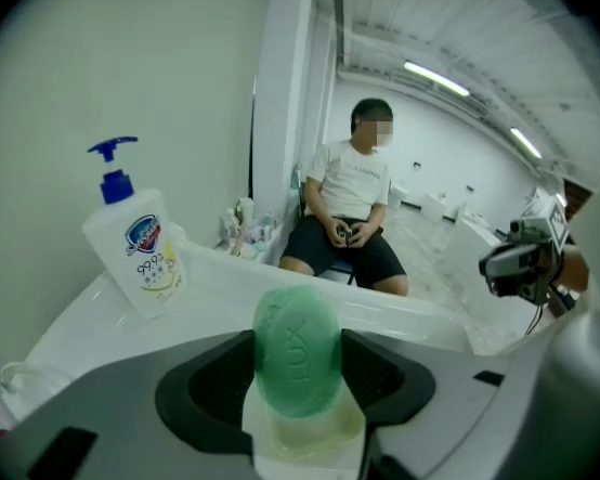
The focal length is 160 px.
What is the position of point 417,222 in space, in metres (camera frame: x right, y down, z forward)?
(2.379, -0.376, 2.932)

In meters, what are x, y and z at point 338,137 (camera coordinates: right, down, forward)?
(0.875, -2.339, 3.364)

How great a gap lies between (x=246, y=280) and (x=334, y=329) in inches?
6.59

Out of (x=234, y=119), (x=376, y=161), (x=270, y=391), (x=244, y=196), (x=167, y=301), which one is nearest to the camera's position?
(x=270, y=391)

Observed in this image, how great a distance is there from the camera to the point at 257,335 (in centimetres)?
8.5

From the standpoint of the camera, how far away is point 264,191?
1.011 meters

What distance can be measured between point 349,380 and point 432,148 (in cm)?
489.1

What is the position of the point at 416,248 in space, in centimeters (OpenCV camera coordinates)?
(170.0, 10.8, 211.4)

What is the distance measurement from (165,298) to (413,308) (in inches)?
13.69

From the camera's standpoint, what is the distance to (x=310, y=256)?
66.6 cm

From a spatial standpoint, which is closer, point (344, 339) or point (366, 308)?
point (344, 339)

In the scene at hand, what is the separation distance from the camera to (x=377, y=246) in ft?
2.416

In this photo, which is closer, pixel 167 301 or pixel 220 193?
pixel 167 301

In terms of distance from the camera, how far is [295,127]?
92.8 cm

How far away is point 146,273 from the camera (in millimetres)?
131

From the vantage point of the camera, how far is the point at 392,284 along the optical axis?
0.640 metres

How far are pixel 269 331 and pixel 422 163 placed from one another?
15.705 ft

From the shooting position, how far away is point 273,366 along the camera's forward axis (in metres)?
0.077

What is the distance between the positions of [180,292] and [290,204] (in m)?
1.163

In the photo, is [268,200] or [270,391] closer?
[270,391]

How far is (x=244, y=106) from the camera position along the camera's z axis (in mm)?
676

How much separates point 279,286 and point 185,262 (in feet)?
0.496

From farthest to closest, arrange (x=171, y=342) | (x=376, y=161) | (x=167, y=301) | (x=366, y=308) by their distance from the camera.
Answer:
(x=376, y=161)
(x=366, y=308)
(x=167, y=301)
(x=171, y=342)
